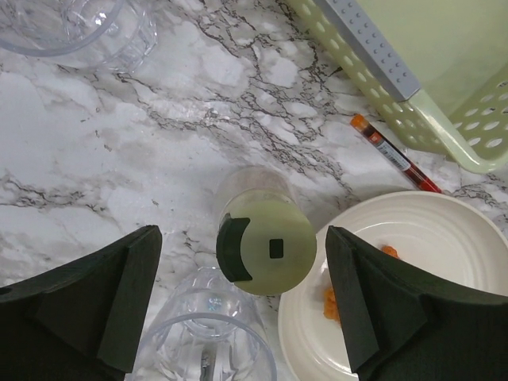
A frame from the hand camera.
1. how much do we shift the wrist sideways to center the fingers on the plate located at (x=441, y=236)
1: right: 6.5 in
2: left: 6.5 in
1
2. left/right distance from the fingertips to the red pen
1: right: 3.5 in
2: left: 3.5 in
1
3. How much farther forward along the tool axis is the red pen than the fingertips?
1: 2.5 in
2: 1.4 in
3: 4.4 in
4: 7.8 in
3
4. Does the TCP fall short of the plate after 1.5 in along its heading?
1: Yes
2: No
1
